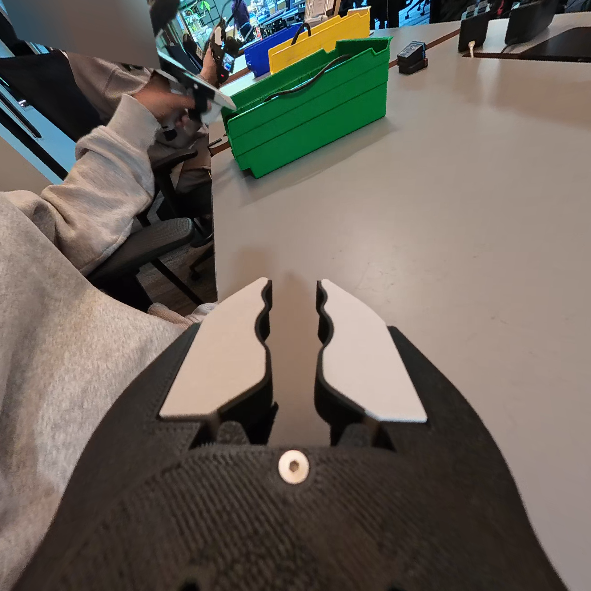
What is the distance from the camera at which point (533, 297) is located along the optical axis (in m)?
0.177

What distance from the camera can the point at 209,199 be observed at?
1.061 metres

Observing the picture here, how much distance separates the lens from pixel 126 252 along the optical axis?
389mm

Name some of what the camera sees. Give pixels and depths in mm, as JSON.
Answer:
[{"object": "sleeve", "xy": [105, 188], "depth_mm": 402}, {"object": "table", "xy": [416, 207], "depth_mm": 276}]

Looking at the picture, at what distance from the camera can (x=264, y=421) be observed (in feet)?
0.608

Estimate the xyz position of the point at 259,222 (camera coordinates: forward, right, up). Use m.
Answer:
(0.368, -0.053, 0.109)

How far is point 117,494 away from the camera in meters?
0.049

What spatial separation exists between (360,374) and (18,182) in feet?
14.822

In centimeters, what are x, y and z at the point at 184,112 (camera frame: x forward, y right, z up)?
(47.9, -21.5, 35.3)

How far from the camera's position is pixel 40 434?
187mm

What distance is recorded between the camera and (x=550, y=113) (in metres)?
0.301

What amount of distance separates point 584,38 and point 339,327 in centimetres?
67.0

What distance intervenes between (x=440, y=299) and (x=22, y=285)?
368 millimetres

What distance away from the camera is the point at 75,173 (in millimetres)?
386

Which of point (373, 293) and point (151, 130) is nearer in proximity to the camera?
point (373, 293)

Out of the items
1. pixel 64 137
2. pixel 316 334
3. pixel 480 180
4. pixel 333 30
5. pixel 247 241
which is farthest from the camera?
pixel 64 137

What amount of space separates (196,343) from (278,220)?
0.298 m

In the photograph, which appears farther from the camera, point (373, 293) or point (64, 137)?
point (64, 137)
